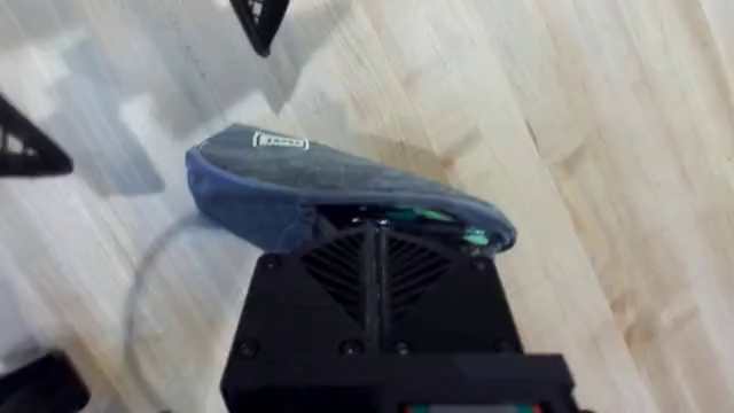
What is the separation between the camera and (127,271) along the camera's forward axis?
307 millimetres

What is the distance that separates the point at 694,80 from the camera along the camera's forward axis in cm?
41.6

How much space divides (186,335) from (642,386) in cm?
42.7

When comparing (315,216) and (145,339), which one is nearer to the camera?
(315,216)

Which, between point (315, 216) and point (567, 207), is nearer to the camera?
point (315, 216)

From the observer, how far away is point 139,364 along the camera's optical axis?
311mm

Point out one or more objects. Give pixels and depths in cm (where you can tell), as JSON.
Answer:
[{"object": "green pen", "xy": [430, 215]}, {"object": "bag", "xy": [310, 182], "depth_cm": 24.8}]

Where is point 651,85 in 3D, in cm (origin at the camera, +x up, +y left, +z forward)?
(11.2, -27.1, 40.5)

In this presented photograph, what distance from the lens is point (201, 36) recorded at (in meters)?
0.312

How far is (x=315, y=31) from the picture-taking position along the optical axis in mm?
331

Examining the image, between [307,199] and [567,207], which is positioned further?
[567,207]

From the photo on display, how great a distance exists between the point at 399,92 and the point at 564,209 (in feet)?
0.615

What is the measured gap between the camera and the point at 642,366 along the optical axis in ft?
1.353

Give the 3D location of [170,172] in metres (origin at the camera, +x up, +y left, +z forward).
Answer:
(0.021, 0.149, 0.311)

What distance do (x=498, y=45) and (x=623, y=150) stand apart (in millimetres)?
160

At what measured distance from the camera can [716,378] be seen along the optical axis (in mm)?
433

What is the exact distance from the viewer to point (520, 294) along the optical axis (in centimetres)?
38.0

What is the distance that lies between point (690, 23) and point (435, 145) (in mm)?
295
